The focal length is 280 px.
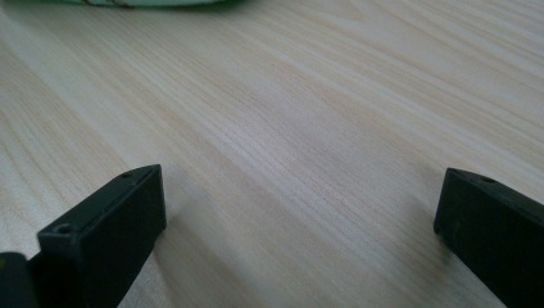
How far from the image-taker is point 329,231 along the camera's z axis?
9.6cm

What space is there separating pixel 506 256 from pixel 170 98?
0.405 feet

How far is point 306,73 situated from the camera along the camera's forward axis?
0.128m

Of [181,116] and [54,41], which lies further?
[54,41]

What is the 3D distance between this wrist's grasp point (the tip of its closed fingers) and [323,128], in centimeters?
2.1

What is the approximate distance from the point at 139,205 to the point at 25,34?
5.55 inches

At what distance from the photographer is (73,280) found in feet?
0.155

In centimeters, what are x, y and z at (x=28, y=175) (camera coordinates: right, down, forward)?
(-9.3, 0.8, 10.6)

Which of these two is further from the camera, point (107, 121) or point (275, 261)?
point (107, 121)

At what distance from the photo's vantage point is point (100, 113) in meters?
0.118

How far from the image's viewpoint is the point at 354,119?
0.117m

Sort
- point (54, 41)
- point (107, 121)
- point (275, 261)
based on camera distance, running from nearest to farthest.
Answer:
1. point (275, 261)
2. point (107, 121)
3. point (54, 41)

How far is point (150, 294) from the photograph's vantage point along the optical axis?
0.087m

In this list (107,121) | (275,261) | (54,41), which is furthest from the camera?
(54,41)

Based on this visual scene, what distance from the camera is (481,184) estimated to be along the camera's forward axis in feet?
0.229

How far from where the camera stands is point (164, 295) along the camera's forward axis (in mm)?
87

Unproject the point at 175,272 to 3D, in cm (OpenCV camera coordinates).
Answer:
(-3.1, 3.9, 9.0)

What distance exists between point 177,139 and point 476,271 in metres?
0.106

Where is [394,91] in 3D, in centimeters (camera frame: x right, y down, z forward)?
(5.5, -2.8, 12.4)

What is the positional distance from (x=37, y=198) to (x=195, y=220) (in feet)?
0.196

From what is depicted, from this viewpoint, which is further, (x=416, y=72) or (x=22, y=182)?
(x=416, y=72)

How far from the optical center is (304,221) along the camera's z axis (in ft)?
0.320

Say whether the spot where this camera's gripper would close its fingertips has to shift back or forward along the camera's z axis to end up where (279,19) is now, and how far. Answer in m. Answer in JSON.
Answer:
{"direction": "forward", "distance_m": 0.032}

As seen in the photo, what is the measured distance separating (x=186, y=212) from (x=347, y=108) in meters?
0.077

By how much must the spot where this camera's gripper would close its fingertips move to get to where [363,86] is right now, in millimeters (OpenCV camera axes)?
(32, -37, 12)

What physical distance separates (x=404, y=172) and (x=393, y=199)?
0.041 ft

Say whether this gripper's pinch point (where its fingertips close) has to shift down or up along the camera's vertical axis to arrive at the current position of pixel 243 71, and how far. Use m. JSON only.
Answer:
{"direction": "up", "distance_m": 0.045}
